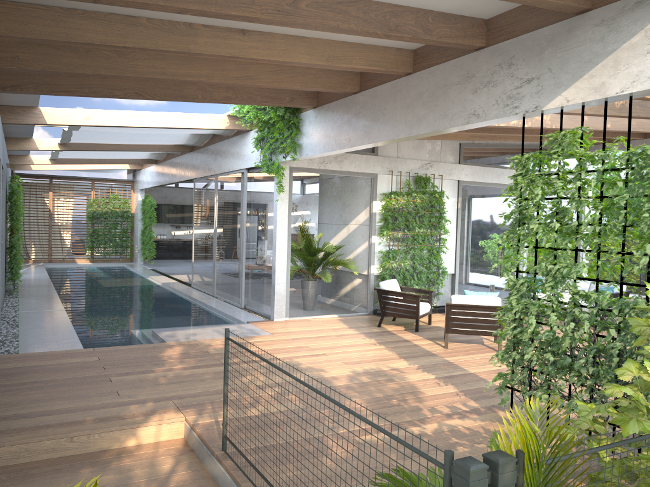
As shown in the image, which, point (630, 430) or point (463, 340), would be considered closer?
point (630, 430)

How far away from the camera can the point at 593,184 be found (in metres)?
4.25

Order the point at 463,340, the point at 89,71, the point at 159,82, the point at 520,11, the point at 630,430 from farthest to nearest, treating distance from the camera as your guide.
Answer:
1. the point at 463,340
2. the point at 159,82
3. the point at 89,71
4. the point at 520,11
5. the point at 630,430

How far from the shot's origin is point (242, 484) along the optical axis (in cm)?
365

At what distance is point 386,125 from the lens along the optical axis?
22.1 ft

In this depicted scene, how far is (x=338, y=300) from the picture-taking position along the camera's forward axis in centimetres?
1028

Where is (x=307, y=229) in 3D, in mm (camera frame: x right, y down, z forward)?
(-307, -240, 9906)

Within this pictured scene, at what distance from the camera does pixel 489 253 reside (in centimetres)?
1201

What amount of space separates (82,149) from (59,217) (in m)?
8.85

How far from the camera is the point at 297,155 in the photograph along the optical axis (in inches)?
341

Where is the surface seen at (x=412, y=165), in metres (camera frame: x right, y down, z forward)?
(1.68, -1.50, 10.86)

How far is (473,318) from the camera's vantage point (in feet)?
25.6

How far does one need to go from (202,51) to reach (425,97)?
2.39 m

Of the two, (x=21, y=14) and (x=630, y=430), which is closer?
(x=630, y=430)

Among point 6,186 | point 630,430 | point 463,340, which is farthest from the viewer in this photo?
point 6,186

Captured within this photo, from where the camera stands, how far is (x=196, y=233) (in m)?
13.9

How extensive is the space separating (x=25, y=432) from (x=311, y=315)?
602cm

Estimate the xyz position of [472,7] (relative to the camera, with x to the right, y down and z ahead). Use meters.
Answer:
(1.30, -2.08, 4.96)

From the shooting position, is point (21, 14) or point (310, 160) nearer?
point (21, 14)

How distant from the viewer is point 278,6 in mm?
4307

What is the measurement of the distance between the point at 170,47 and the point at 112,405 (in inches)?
128

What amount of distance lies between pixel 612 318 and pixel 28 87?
649 centimetres

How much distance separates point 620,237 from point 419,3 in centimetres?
253
